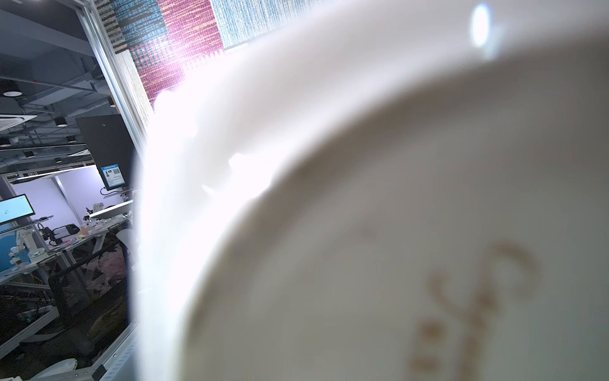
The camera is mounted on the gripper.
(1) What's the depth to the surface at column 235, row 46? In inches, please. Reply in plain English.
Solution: Looking through the camera, the surface at column 235, row 46 is about 24.1 inches away.
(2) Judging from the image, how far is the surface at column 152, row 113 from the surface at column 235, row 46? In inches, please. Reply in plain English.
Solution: The actual distance between the surface at column 152, row 113 and the surface at column 235, row 46 is close to 12.7 inches.
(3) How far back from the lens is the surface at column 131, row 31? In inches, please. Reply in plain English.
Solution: The depth of the surface at column 131, row 31 is 24.1 inches.
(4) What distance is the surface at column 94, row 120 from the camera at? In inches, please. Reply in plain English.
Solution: From where the picture was taken, the surface at column 94, row 120 is about 27.7 inches away.
